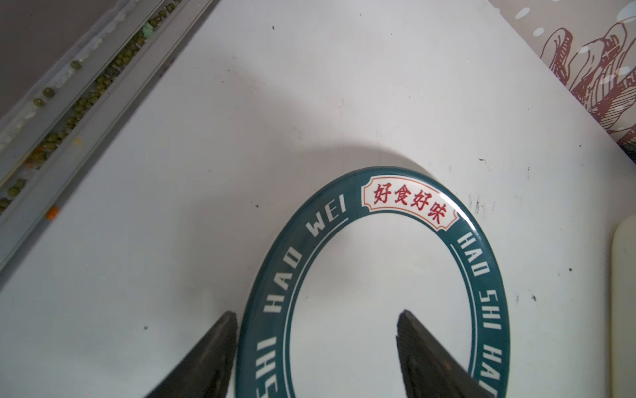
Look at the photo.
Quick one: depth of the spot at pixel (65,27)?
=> I'd say 133 millimetres.
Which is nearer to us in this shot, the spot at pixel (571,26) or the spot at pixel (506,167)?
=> That would be the spot at pixel (506,167).
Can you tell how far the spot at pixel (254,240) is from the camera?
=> About 120 millimetres.
